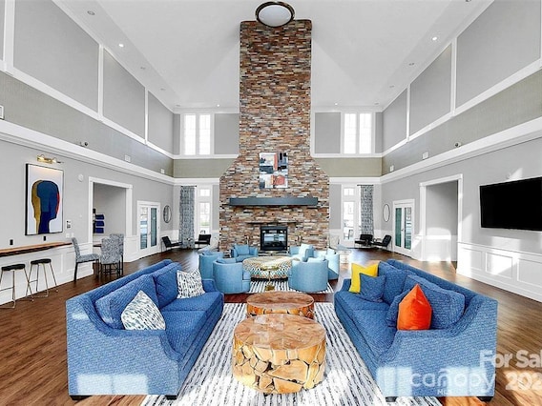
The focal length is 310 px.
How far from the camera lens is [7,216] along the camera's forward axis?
5.15 metres

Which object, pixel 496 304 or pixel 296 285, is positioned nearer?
pixel 496 304

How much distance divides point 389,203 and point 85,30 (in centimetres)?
1097

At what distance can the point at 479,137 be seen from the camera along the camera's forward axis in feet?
21.6

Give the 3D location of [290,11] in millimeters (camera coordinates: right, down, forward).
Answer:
(444, -4309, 6888)

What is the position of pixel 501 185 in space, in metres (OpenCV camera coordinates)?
(4.50, -0.34, 5.94)

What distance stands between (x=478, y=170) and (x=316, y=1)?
5.22 m

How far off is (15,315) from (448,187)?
10543mm

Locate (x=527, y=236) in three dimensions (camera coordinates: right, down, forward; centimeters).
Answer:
(460, 61, 546)

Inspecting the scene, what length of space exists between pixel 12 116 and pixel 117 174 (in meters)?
3.72

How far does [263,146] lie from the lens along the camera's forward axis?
8.85 metres

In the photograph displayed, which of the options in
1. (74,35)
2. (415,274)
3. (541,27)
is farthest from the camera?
(74,35)

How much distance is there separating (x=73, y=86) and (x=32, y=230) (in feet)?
10.5

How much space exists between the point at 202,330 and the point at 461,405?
2.35 m

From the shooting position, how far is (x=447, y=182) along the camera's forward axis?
8600 millimetres

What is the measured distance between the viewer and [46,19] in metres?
5.81

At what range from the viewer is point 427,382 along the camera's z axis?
7.87ft

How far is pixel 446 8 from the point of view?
6534mm

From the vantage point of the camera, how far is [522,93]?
5431mm

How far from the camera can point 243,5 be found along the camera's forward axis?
699cm

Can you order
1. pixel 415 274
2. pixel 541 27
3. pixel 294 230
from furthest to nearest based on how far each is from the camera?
pixel 294 230 > pixel 541 27 > pixel 415 274

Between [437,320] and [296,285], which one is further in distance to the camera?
[296,285]

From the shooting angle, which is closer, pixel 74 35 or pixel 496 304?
pixel 496 304
